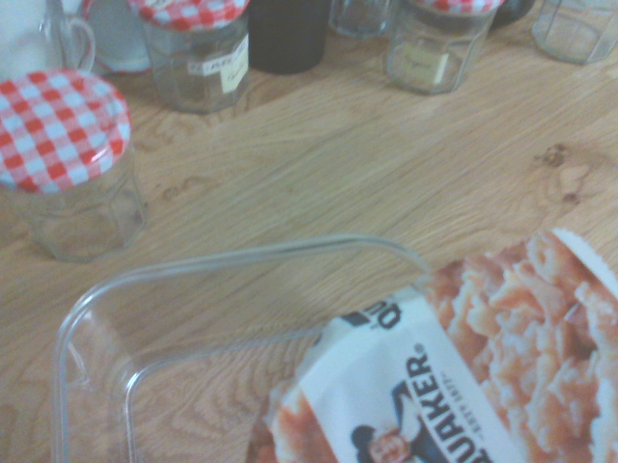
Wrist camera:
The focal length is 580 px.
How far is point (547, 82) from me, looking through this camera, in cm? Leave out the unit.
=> 47.4
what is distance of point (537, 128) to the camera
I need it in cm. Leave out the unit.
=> 44.4
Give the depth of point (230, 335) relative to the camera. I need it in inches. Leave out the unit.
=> 13.1
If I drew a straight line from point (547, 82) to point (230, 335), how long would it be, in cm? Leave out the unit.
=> 32.7
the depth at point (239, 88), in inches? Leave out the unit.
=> 17.0
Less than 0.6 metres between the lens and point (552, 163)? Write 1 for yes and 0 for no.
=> 1
